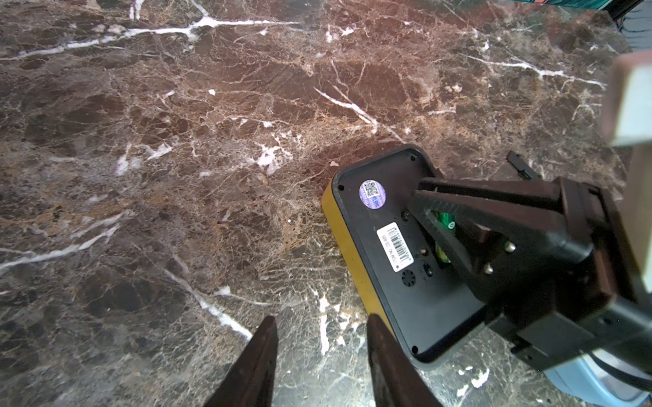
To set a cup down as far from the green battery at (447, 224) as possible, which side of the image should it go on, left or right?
left

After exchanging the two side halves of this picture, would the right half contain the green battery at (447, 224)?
no

